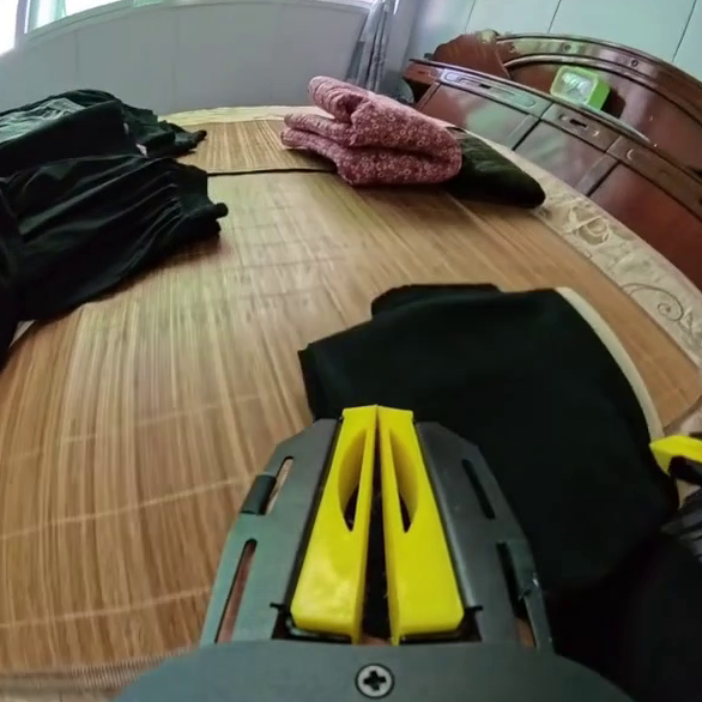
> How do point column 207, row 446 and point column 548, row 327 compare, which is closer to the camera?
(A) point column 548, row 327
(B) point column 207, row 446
(B) point column 207, row 446
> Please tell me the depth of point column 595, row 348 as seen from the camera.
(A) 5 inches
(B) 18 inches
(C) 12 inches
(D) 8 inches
(C) 12 inches
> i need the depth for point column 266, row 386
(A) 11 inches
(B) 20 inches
(A) 11 inches
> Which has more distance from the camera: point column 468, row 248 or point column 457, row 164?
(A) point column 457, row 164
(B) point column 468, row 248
(A) point column 457, row 164
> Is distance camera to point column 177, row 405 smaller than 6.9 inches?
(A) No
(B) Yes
(A) No
